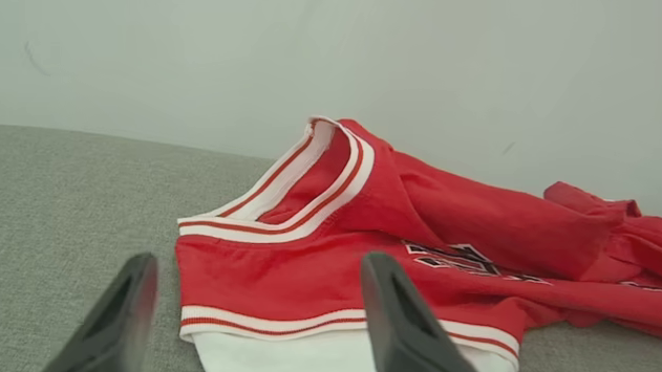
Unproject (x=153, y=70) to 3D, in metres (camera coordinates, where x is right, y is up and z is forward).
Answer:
(-0.195, 0.127, 0.546)

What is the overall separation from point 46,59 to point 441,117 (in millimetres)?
443

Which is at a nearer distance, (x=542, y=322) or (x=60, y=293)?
(x=60, y=293)

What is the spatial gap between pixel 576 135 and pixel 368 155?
42.3 centimetres

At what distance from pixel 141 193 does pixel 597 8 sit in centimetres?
51.0

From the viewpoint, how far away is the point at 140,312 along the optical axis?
88mm

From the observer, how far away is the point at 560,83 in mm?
611

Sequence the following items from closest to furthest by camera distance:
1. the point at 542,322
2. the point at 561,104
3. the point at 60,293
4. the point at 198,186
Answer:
the point at 60,293 → the point at 542,322 → the point at 198,186 → the point at 561,104

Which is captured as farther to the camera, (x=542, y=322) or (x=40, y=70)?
(x=40, y=70)

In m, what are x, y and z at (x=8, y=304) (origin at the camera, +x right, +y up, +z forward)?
(-0.148, -0.054, 0.213)

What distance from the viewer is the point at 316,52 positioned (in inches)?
22.15

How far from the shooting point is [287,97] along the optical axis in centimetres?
57.7

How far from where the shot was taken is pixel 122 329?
7.9 cm

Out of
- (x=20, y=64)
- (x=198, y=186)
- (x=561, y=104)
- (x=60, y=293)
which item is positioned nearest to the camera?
(x=60, y=293)

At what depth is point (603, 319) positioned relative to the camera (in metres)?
0.294

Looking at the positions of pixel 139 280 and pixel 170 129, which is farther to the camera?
pixel 170 129

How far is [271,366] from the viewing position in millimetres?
207

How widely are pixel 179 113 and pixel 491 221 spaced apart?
1.277ft

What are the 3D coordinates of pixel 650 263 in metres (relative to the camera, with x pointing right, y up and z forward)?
(0.190, -0.047, 0.333)

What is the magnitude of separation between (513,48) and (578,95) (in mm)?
97

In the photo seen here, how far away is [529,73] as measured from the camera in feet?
1.973

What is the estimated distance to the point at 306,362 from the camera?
0.213m

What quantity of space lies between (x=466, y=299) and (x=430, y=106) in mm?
366
